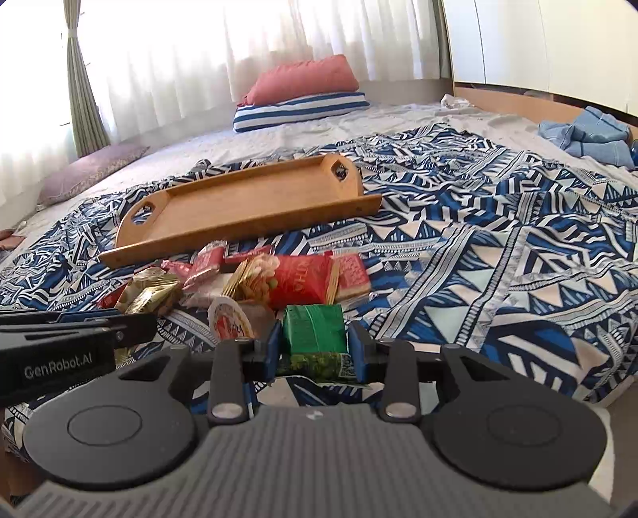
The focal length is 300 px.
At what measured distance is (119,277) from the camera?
0.31 m

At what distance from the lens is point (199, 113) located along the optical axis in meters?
1.53

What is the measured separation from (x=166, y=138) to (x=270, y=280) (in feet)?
5.87

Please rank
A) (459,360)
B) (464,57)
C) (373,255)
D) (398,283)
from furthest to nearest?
(464,57) → (373,255) → (398,283) → (459,360)

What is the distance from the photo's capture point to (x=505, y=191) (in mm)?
353

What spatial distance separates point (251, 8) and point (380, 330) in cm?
184.0

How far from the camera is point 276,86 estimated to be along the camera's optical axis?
4.087 ft

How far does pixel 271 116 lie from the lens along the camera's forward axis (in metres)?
1.24

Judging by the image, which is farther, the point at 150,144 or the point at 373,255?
the point at 150,144

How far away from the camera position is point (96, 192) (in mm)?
892

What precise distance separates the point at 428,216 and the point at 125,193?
0.81 meters

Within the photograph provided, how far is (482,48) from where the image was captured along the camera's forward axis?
0.94 meters

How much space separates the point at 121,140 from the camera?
4.989 feet

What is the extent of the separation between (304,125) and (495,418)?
118.2 cm

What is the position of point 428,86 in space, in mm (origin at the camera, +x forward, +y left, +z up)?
(1520, -690, 1029)

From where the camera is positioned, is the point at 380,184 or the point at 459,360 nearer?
the point at 459,360

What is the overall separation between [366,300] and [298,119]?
121.8 centimetres

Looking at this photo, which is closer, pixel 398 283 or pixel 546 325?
pixel 546 325

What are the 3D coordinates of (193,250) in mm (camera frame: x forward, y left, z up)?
(342, 149, 5)

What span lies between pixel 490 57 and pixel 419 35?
0.63 metres

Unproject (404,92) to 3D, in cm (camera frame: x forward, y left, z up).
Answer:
(154.1, -53.2, 97.2)

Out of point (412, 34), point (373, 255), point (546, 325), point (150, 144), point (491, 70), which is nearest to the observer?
point (546, 325)

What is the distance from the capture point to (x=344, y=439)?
48 mm
